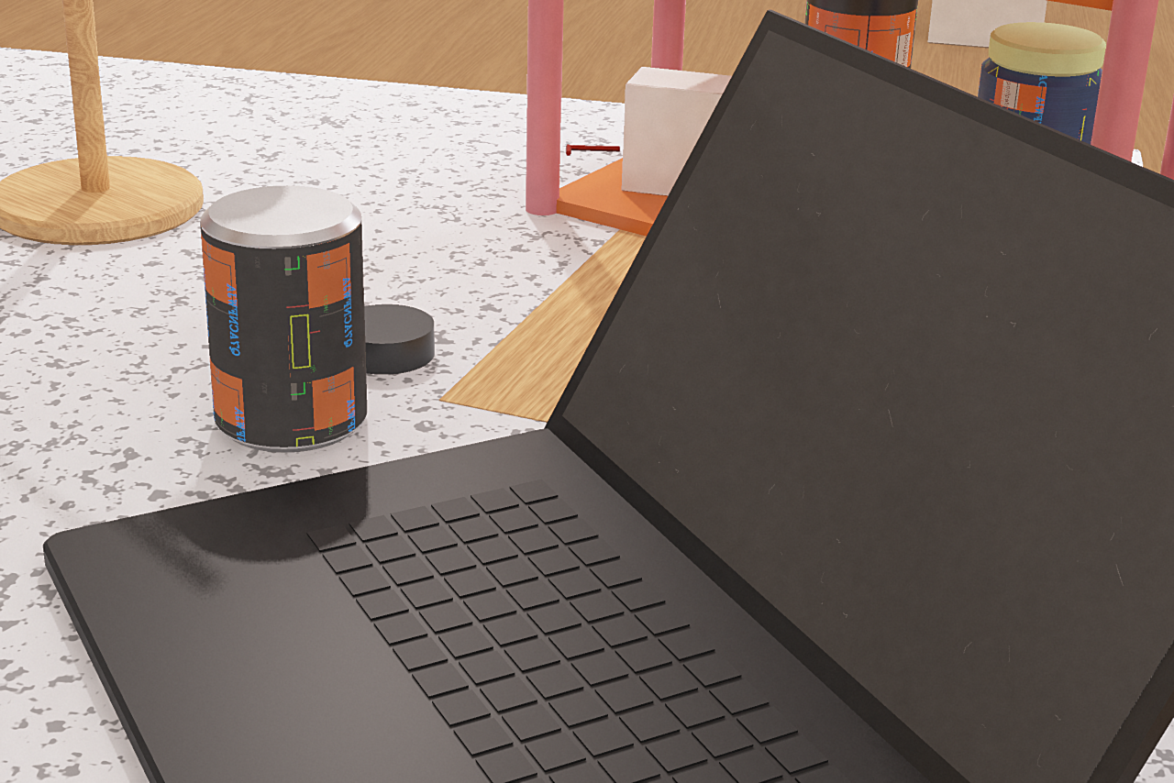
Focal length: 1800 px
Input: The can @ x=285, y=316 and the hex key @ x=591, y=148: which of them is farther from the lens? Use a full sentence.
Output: Out of the can @ x=285, y=316 and the hex key @ x=591, y=148, the one further from the camera is the hex key.
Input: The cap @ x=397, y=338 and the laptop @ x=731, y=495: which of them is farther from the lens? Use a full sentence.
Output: Out of the cap @ x=397, y=338 and the laptop @ x=731, y=495, the one further from the camera is the cap.
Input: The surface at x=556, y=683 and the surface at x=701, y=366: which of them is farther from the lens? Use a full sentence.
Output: Out of the surface at x=556, y=683 and the surface at x=701, y=366, the one further from the camera is the surface at x=701, y=366.
